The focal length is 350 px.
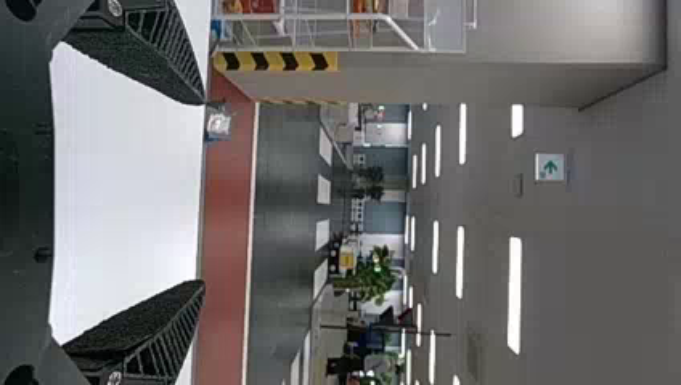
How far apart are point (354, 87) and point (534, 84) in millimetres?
1235

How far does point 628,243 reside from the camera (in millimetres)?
2253

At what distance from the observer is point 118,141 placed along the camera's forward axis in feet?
1.071

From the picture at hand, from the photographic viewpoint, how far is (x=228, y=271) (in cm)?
260.1

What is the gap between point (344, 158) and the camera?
25.852ft

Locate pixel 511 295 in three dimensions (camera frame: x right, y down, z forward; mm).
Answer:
(1891, 1199, 3954)

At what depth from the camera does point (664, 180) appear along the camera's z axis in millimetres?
1998

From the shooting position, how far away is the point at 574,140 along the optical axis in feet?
9.494

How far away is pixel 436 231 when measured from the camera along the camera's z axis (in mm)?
8288

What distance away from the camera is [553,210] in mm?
3190

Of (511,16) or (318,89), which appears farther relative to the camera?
(318,89)

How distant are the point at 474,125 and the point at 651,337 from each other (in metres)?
4.195

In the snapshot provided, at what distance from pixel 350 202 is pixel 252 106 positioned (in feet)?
18.645

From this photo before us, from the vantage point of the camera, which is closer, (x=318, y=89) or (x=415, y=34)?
(x=415, y=34)

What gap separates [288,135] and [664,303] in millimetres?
3636

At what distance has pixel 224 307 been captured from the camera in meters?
2.538

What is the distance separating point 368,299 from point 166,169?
7.868 metres

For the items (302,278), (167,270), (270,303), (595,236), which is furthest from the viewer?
(302,278)

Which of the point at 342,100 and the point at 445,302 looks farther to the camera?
the point at 445,302

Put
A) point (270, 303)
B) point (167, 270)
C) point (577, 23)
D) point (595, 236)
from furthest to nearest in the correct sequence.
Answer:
point (270, 303) → point (595, 236) → point (577, 23) → point (167, 270)

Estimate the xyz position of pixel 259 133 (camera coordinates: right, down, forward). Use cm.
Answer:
(-80.0, -53.0, 322.8)

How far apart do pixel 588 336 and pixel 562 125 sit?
5.722 ft

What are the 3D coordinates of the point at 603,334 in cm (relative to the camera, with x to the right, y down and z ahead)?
(183.8, 102.6, 246.5)
